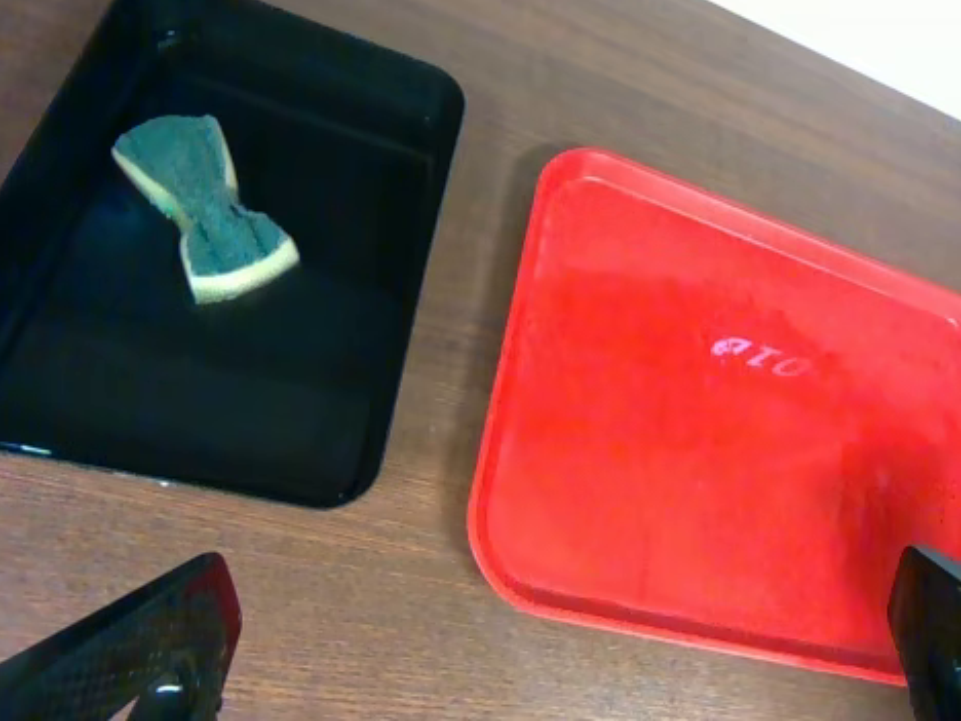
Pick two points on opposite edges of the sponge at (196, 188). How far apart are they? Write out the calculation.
Actual size ~ 9.6 cm
Opposite edges: (156, 119), (254, 288)
Size in the image = sqrt((254 - 156)**2 + (288 - 119)**2) = 195 px
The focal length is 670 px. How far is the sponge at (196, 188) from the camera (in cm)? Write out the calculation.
Depth = focal length * actual size / size in the image = 670 * 9.6 / 195 = 33.0 cm
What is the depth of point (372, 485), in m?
0.337
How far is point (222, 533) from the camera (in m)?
0.305
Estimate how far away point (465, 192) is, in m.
0.427
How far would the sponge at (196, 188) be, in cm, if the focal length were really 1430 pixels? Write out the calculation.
Depth = focal length * actual size / size in the image = 1430 * 9.6 / 195 = 70.4 cm
